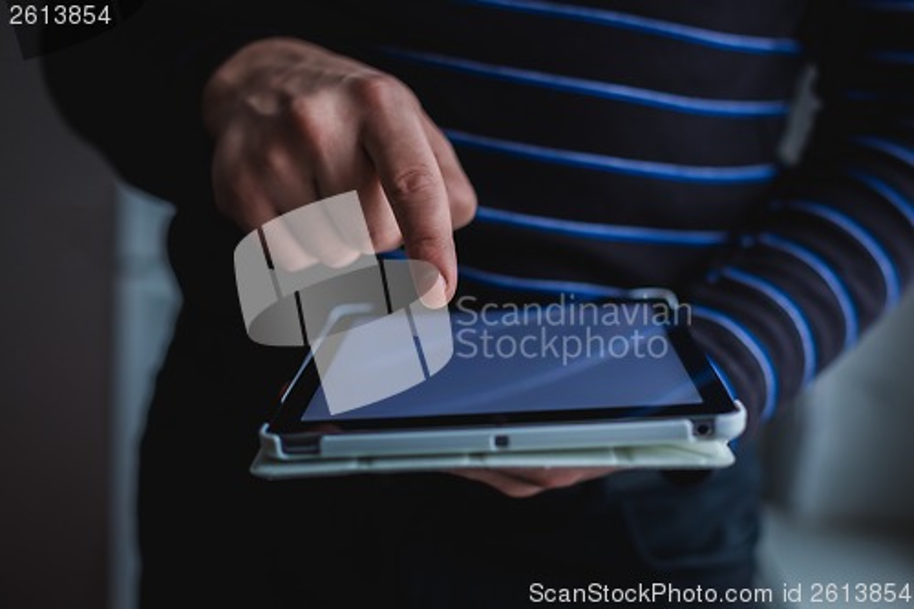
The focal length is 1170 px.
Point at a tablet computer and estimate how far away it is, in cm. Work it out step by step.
Pixel: (518, 390)
Edges: (262, 430), (712, 372)
Size in pixels = √((712 − 262)² + (430 − 372)²) = 454 px
Real size ≈ 13.8 cm
Depth = focal length × real size / size in pixels = 1170 × 13.8 / 454 = 35.6 cm
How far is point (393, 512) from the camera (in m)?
0.439
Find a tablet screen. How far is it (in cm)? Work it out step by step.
Pixel: (542, 364)
Edges: (311, 394), (677, 350)
Size in pixels = √((677 − 311)² + (394 − 350)²) = 369 px
Real size ≈ 12.2 cm
Depth = focal length × real size / size in pixels = 1170 × 12.2 / 369 = 38.7 cm
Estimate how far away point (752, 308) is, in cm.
42.6
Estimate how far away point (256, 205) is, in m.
0.380
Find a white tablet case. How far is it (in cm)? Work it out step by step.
Pixel: (507, 459)
Edges: (251, 467), (730, 452)
Size in pixels = √((730 − 251)² + (467 − 452)²) = 479 px
Real size ≈ 13.6 cm
Depth = focal length × real size / size in pixels = 1170 × 13.6 / 479 = 33.2 cm
